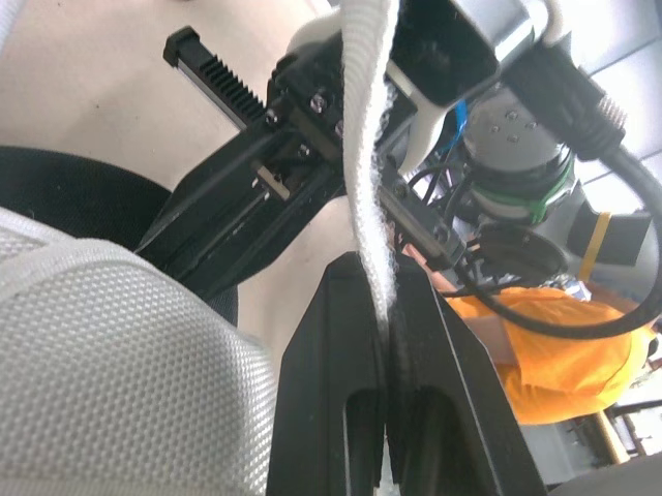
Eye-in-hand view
**what depth is the surface at [486, 214] at**
26.6cm

**Let me know whether the surface at [77, 279] is farther from the camera than 5cm.**
yes

**Between the surface at [145, 243] and the surface at [70, 383], what's closest to the camera?**
the surface at [70, 383]

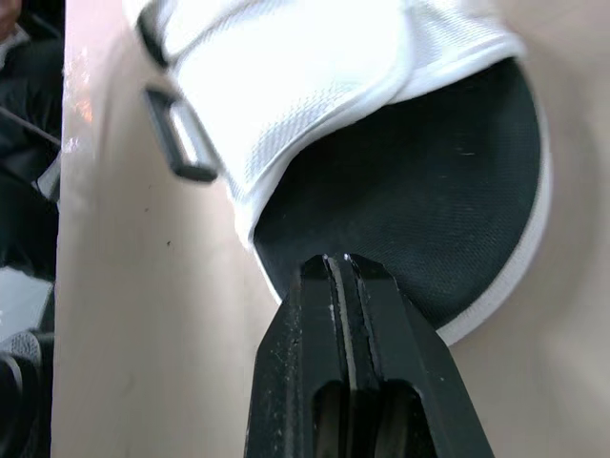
**what depth is the surface at [287, 333] at**
6.5cm

**Let me know whether the surface at [167, 371] is farther from the camera than 20cm.**
no

**Between the surface at [590, 245] and the surface at [131, 167], what's closest to the camera?**
the surface at [590, 245]

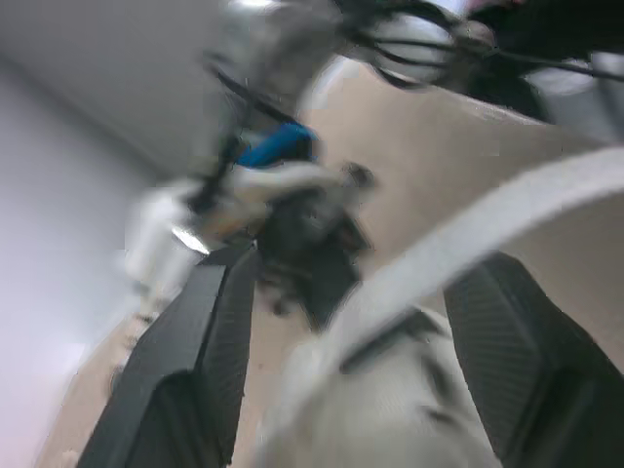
**what depth is the surface at [525, 319] at**
6.6cm

**Let me know whether the surface at [205, 304] is farther from the camera than 3.6cm.**
yes

